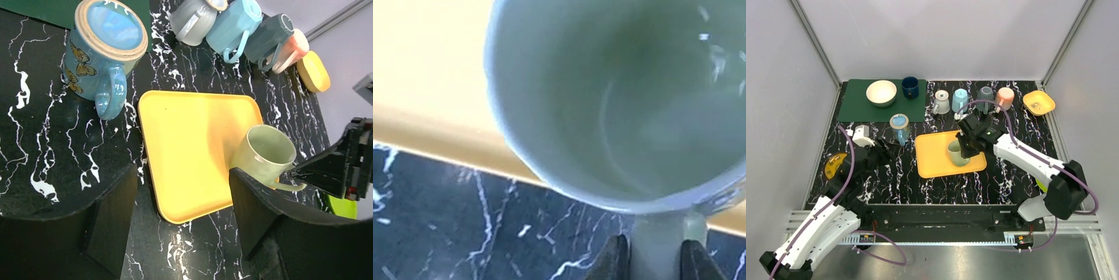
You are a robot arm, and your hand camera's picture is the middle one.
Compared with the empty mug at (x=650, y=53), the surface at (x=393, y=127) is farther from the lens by 9 centimeters.
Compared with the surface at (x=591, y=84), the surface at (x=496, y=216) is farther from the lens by 10 centimeters.
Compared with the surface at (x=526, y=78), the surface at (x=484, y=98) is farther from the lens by 10 centimeters.
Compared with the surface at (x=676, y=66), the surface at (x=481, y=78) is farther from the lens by 7 centimeters.
